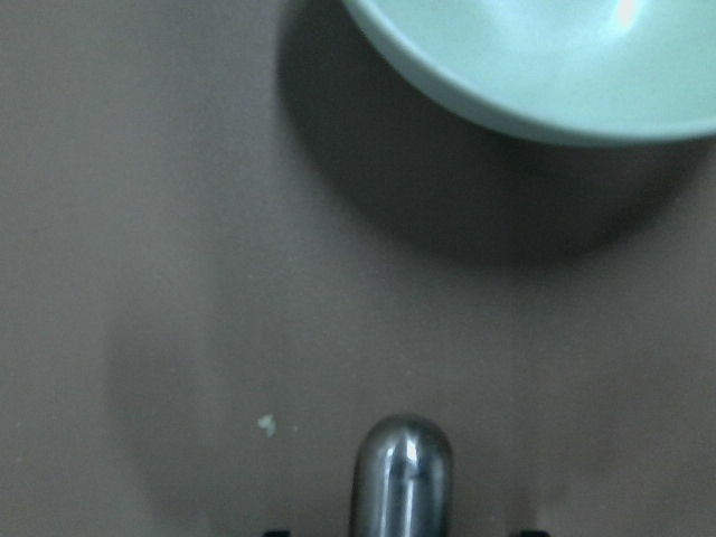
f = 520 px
**Question:** What distance is pixel (628, 365) from the camera at? (in cm)
**Answer:** 15.0 cm

**Question:** What distance is pixel (314, 462) from the camera at? (in cm)
**Answer:** 14.8 cm

**Question:** What distance is pixel (550, 402) from the camera at? (in cm)
**Answer:** 14.9 cm

**Question:** What distance is pixel (197, 130) from the camera at? (in cm)
**Answer:** 15.0 cm

**Question:** What distance is pixel (258, 366) from the camera at? (in cm)
**Answer:** 14.9 cm

